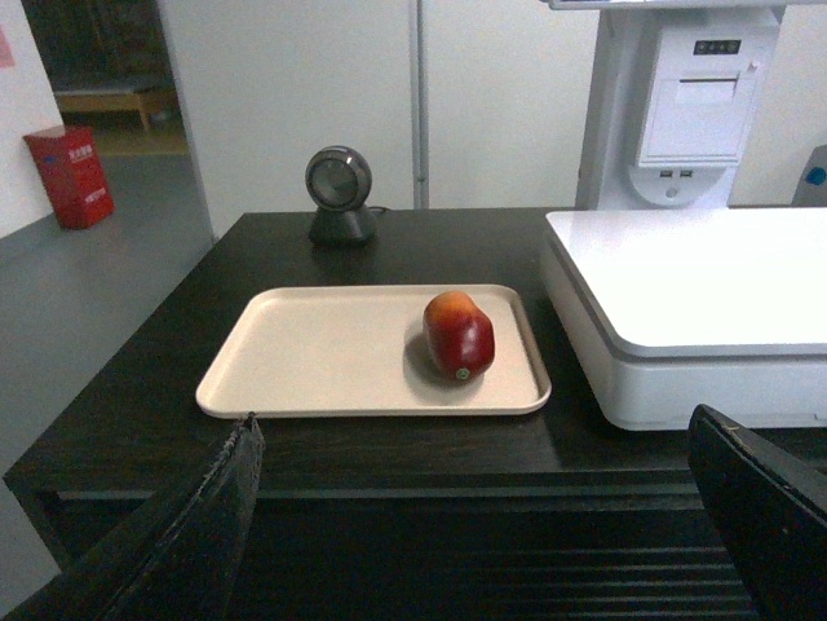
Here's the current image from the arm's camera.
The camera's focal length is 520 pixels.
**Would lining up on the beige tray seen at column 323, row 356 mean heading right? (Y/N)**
N

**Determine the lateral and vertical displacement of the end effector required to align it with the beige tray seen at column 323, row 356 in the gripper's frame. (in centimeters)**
left: 10 centimeters and down: 22 centimeters

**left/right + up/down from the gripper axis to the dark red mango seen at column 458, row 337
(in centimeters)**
right: 2 centimeters and down: 16 centimeters

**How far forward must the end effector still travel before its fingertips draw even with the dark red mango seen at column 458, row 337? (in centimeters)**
roughly 29 centimeters

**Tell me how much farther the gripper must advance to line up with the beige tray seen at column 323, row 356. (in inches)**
roughly 13 inches

